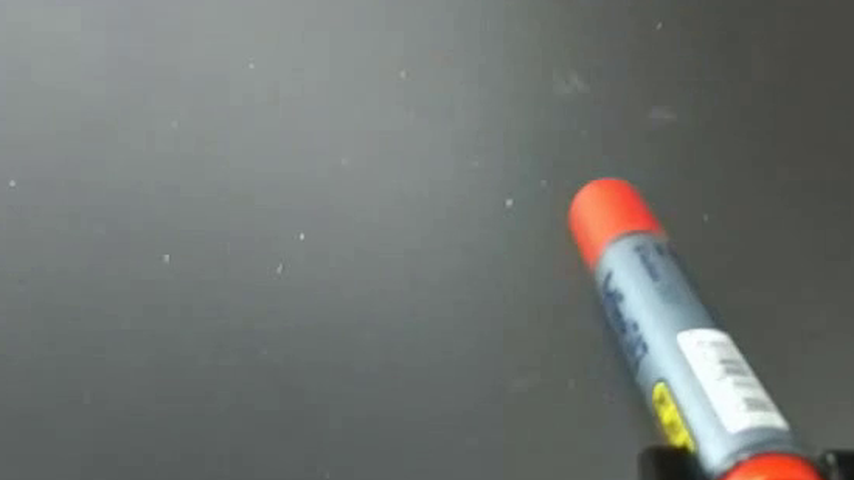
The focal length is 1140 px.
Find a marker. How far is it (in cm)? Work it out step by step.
Location: (708, 396)
Edge pixels: (646, 398), (738, 349)
Size in pixels = √((738 - 646)² + (398 - 349)²) = 104 px
Real size ≈ 1.7 cm
Distance from the camera = focal length · real size / size in pixels = 1140 · 1.7 / 104 = 18.6 cm
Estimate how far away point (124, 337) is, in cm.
32.3
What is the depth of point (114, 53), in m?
0.324
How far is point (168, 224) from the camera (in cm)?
32.3
